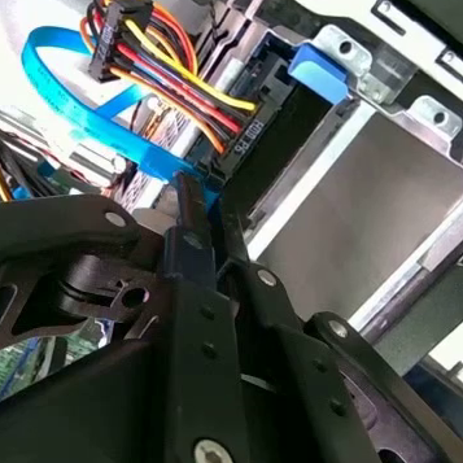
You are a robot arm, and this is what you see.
physical length of the blue latch at x=313, y=69 = 2 cm
the blue latch at x=313, y=69 distance to camera = 14 cm
